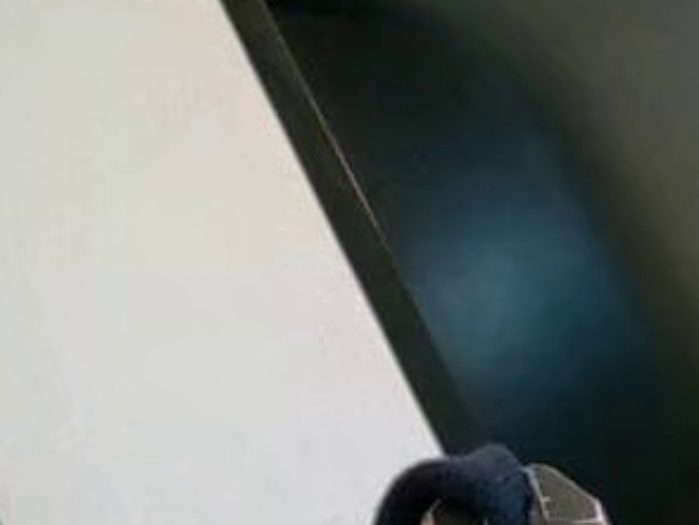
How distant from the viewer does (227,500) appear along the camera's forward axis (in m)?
0.73

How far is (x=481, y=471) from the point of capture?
9.0 cm

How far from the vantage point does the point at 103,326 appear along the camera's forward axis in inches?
30.93

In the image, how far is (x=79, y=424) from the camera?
75.8 cm

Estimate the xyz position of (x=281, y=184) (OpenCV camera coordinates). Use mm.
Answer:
(-55, -65, 827)

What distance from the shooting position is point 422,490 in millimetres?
91

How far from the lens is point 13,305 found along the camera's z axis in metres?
0.80

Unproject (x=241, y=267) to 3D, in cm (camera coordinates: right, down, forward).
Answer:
(-8.7, 0.4, 79.9)

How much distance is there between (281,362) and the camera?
2.522 feet

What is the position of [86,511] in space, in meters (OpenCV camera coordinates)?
(-0.199, 0.189, 0.733)

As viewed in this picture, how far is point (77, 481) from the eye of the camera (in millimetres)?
742

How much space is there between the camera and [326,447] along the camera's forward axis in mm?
742
